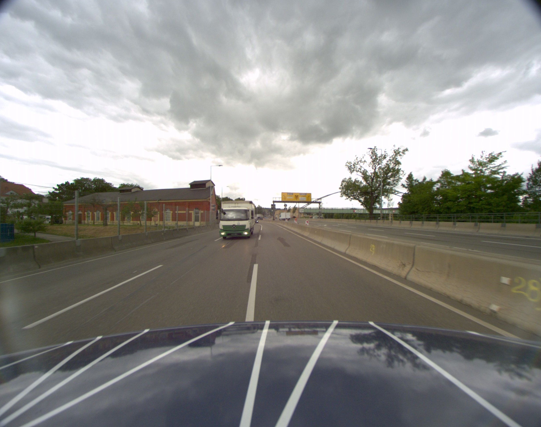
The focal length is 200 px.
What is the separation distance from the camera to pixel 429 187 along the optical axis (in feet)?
80.3

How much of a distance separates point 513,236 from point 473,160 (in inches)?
452

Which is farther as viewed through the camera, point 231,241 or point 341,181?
point 341,181

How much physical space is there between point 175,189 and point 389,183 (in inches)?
1911

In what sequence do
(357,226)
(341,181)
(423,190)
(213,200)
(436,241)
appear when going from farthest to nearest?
(341,181) > (213,200) > (357,226) > (423,190) > (436,241)

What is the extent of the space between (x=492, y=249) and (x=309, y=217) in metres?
62.7

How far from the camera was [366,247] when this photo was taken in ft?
22.4

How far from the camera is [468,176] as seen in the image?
19296 millimetres

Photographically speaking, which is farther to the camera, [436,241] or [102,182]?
[102,182]

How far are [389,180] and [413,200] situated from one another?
24.3 meters

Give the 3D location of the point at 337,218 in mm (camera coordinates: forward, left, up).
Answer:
(46658, -15302, -1312)

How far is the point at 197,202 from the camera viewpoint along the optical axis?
3691cm

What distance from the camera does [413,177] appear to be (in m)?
27.8

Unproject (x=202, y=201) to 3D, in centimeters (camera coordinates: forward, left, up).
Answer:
(3644, 1239, 222)

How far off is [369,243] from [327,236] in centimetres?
437

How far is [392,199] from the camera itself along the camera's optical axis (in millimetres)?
36502

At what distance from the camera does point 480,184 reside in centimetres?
1912

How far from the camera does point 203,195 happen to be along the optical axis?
37705 millimetres

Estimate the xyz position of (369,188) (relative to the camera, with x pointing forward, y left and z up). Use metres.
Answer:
(41.45, -20.11, 5.07)

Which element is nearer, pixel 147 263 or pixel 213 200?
pixel 147 263

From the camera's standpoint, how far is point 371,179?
43827 millimetres

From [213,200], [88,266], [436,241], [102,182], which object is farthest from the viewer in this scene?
[102,182]

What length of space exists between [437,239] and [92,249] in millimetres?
19471
